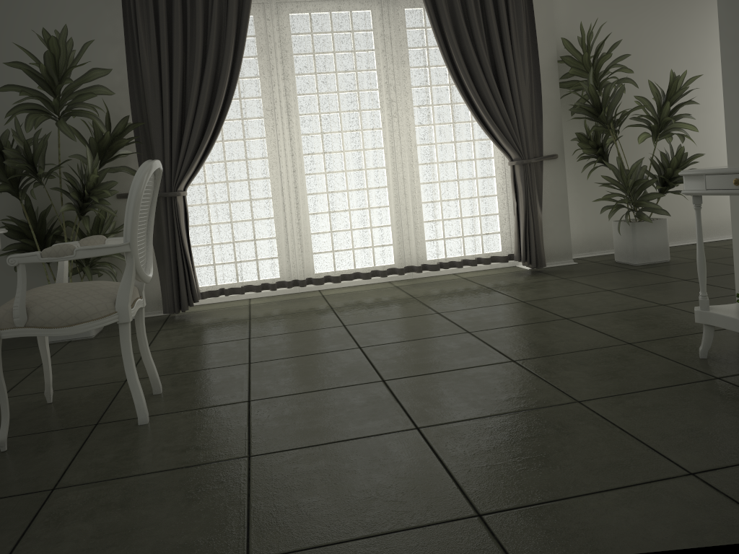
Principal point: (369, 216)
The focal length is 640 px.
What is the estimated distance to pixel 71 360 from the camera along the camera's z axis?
3.75m

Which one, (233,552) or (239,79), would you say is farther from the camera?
(239,79)

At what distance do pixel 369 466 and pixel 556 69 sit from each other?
4407 millimetres

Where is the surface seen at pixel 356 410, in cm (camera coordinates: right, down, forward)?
(-5, 75, 248)

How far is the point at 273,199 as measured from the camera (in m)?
5.11

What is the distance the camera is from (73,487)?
203cm

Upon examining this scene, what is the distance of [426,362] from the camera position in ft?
9.94

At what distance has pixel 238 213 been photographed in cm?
504

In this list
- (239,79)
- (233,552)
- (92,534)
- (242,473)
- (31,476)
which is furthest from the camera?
(239,79)

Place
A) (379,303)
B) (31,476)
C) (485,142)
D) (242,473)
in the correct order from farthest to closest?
(485,142)
(379,303)
(31,476)
(242,473)

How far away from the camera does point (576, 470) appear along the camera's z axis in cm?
182

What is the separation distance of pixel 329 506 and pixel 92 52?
4.20m

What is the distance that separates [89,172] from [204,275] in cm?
119

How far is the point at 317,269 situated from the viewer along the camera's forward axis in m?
5.10

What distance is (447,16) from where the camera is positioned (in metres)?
5.06

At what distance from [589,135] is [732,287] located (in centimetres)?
189

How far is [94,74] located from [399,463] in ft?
11.1

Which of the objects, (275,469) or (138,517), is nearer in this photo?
(138,517)

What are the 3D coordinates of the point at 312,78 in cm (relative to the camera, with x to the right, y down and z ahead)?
(-46, -111, 513)

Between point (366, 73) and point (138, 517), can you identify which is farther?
point (366, 73)

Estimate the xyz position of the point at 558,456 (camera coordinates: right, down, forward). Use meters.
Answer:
(0.57, 0.72, 1.92)

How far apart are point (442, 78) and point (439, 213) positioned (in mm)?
1125

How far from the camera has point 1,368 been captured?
2.39 meters
